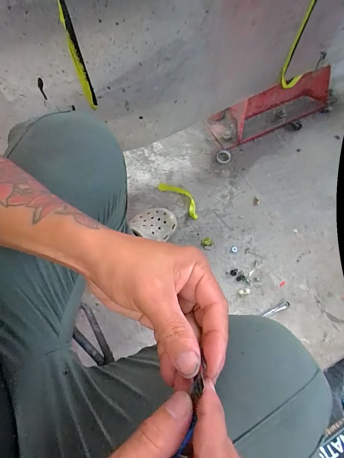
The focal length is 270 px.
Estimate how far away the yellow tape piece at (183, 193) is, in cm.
80.4
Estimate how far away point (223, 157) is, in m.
0.85
